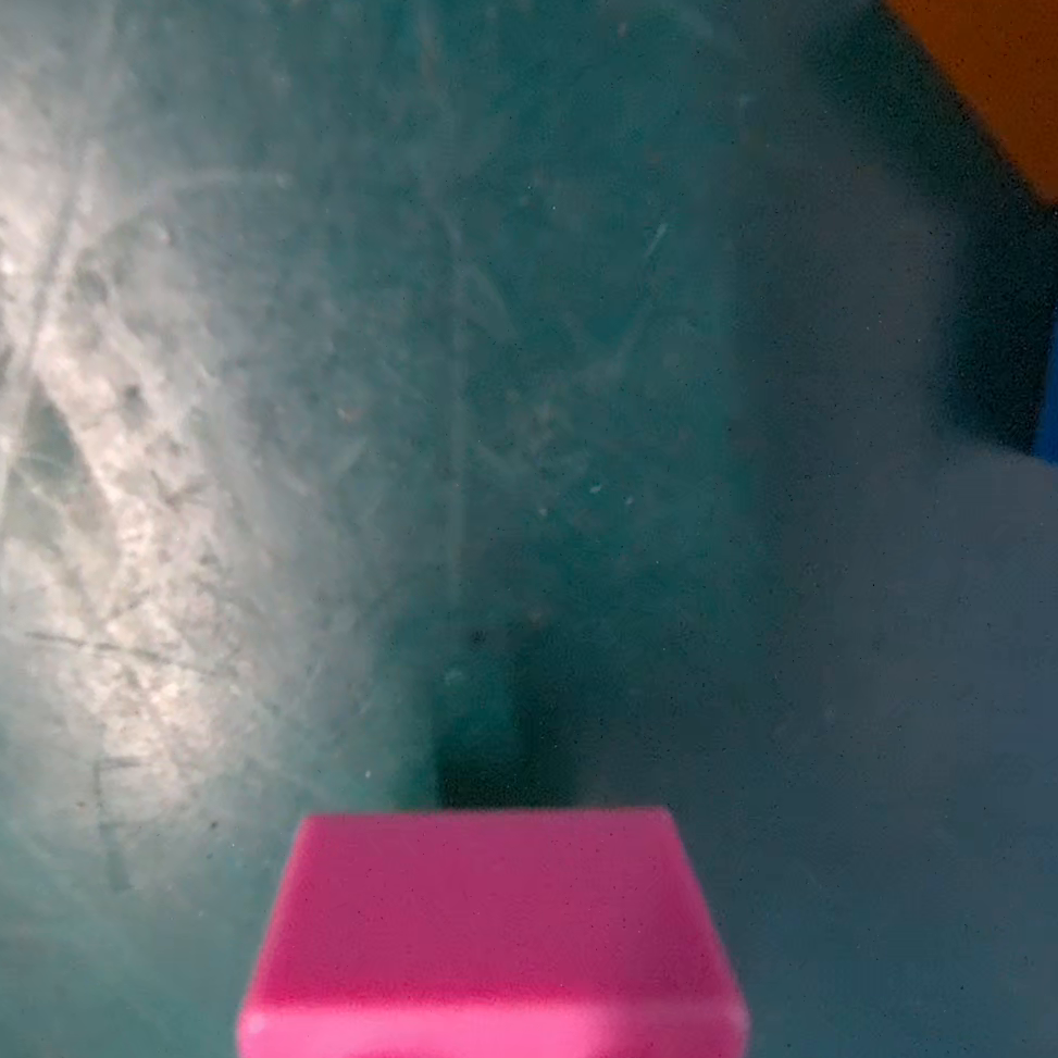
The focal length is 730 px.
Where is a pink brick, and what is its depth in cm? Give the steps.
Location: (495, 1008)
Edges: (239, 1050), (744, 1050)
Size in pixels = 744 - 239 = 505 px
Physical size ~ 4.2 cm
Distance from the camera = focal length * physical size / size in pixels = 730 * 4.2 / 505 = 6.1 cm
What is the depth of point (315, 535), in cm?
8.4
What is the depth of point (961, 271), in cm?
7.9
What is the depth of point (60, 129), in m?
0.069
